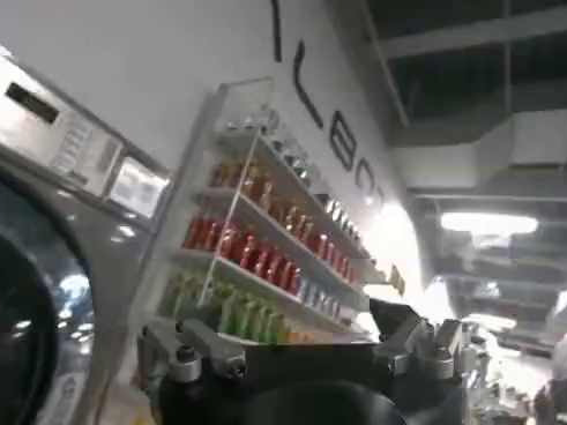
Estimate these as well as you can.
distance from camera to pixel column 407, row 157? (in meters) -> Estimated at 5.065 meters.
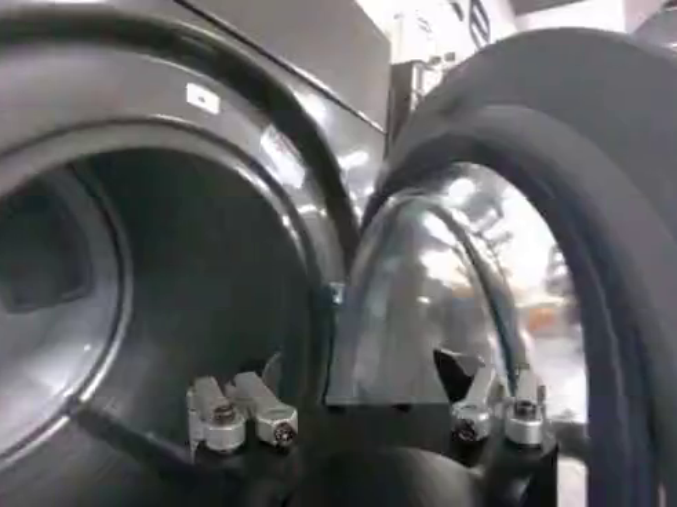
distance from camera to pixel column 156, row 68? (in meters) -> Estimated at 0.356 meters.
